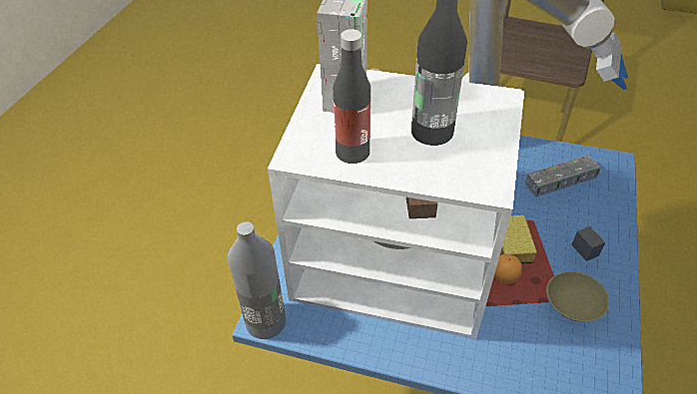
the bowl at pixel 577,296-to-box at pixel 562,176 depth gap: 20 centimetres
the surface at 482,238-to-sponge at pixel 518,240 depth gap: 29 centimetres
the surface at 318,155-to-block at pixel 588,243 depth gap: 31 centimetres
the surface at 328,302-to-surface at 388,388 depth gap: 83 centimetres
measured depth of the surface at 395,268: 122 centimetres
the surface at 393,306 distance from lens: 131 centimetres
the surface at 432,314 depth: 130 centimetres
